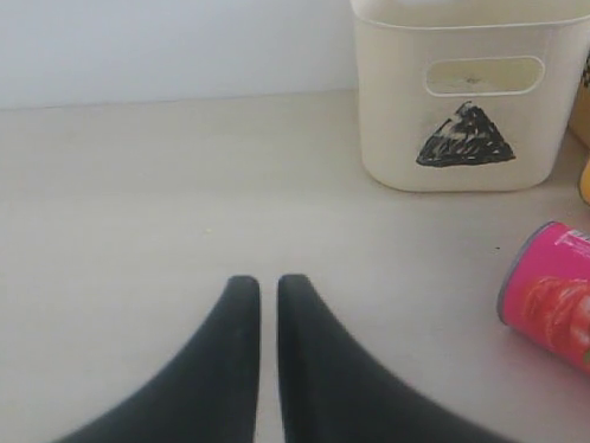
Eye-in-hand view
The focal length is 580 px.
The point at [442, 341] is less than 20 cm from camera, true? Yes or no?

No

which is nearer, the point at [20, 152] or the point at [275, 193]

Looks like the point at [275, 193].

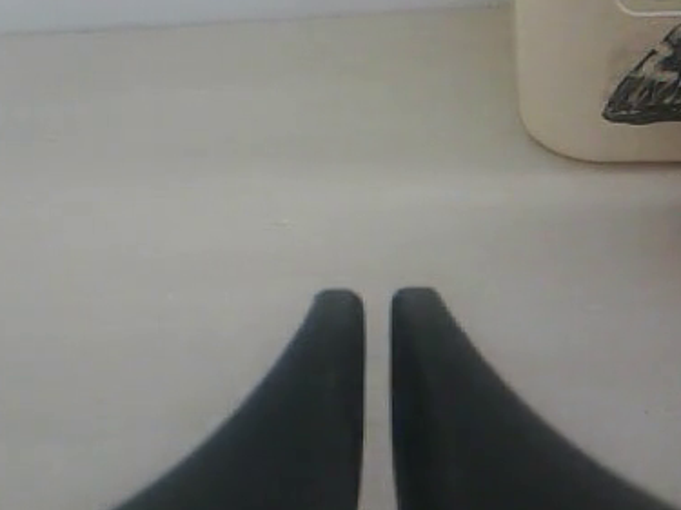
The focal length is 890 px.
The point at [157, 191] is less than 29 cm from camera, true? Yes or no?

No

which is nearer, the point at [583, 26] or the point at [616, 463]

Looks like the point at [616, 463].

